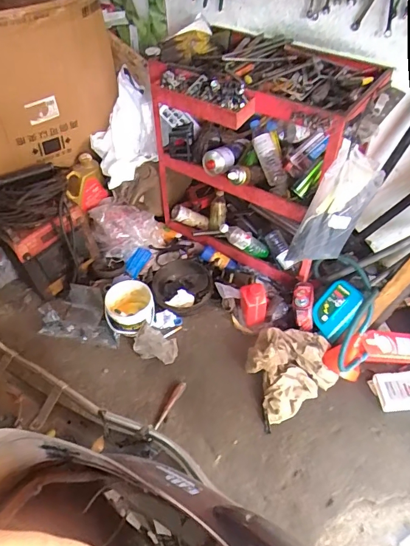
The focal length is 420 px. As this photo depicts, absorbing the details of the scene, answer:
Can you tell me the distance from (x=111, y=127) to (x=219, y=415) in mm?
1093

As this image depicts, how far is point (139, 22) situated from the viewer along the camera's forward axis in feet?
4.95

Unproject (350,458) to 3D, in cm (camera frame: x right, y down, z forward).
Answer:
(43.8, 55.6, 125.5)

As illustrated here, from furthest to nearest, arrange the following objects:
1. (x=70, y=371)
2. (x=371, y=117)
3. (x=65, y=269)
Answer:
(x=65, y=269) > (x=70, y=371) > (x=371, y=117)

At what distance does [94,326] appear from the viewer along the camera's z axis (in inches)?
61.33

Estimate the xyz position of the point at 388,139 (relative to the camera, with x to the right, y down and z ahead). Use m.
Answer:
(0.590, -0.430, 1.345)

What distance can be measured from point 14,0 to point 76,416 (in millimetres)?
1475

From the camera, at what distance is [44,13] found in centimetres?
116.2

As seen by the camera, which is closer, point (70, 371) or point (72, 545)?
point (72, 545)

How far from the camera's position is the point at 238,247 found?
157.3 cm

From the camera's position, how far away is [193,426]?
1329mm

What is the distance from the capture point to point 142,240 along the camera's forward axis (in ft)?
5.44

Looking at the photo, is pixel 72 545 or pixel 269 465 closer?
pixel 72 545

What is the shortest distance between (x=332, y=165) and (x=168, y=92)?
50.5cm

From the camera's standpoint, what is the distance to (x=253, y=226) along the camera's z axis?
1719 millimetres

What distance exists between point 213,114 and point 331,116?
0.31 m

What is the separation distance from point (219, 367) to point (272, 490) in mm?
414

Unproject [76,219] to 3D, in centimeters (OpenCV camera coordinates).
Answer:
(-47.3, -19.7, 154.4)

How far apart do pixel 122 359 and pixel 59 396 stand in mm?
480

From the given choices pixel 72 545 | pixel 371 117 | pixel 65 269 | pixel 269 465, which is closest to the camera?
pixel 72 545

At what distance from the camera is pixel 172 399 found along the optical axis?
1.38 metres

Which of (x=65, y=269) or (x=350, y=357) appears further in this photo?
(x=65, y=269)

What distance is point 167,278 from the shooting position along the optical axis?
165.7cm
